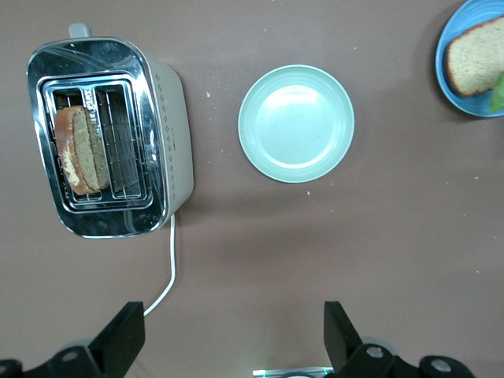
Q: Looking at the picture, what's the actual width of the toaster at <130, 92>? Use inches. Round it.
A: Roughly 8 in.
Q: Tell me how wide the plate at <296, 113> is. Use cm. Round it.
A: Roughly 20 cm.
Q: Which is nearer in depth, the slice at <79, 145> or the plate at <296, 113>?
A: The slice.
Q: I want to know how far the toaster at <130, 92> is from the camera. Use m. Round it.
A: Roughly 0.36 m.
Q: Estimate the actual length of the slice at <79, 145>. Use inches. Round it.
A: Roughly 4 in.
